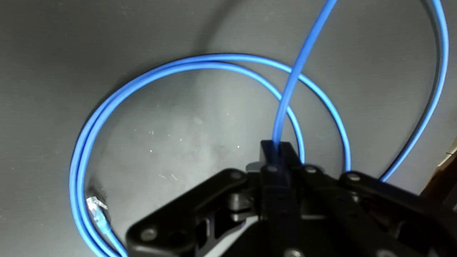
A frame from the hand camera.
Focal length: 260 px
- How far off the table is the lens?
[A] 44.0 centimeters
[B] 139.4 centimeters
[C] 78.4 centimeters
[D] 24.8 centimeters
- [D]
